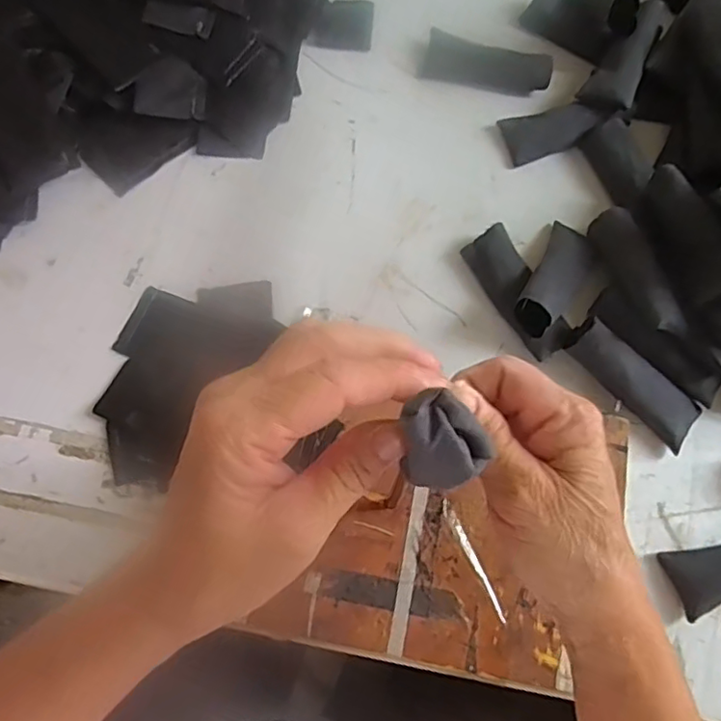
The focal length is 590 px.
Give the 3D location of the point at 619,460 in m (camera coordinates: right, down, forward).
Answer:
(0.178, 0.069, 0.407)

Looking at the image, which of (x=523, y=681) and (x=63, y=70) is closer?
(x=523, y=681)

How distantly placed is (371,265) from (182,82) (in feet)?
0.70

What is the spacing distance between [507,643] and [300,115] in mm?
432

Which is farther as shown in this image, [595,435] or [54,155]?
[54,155]

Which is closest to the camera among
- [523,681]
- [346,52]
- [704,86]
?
[523,681]

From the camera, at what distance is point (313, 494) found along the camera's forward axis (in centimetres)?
19.1

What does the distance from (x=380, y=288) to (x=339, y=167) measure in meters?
0.12

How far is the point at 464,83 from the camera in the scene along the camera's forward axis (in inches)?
20.58

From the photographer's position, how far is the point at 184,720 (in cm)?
42.2

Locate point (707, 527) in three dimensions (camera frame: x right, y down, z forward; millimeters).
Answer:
(238, 115, 405)

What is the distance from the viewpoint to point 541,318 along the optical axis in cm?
40.5

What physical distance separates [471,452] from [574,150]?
39.6 cm

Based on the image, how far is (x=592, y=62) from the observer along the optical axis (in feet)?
1.67

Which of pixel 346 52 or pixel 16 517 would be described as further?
pixel 346 52

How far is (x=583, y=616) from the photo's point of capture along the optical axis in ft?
0.73

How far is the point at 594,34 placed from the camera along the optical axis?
0.51 meters

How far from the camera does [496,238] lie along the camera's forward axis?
44.5 cm

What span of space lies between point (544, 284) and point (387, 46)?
0.928ft

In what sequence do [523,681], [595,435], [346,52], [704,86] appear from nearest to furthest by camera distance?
1. [595,435]
2. [523,681]
3. [704,86]
4. [346,52]

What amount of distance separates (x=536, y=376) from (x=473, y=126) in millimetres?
339

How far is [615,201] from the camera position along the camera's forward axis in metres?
0.47

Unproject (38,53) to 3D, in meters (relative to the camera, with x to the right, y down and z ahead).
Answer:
(-0.255, -0.243, 0.467)
